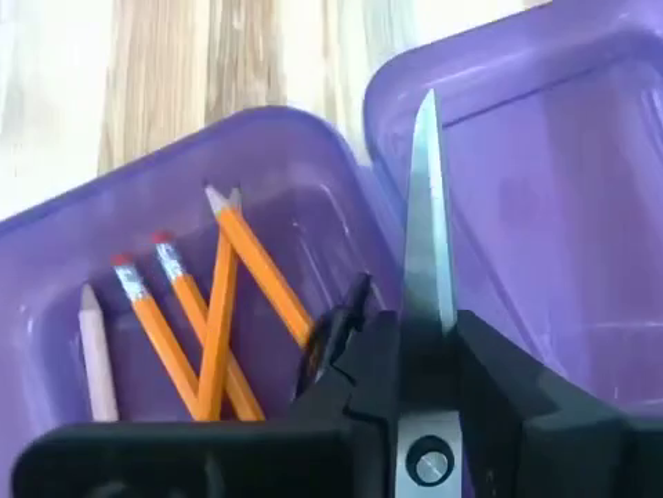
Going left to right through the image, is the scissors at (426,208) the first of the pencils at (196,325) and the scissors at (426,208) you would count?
no
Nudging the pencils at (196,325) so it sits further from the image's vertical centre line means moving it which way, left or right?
left
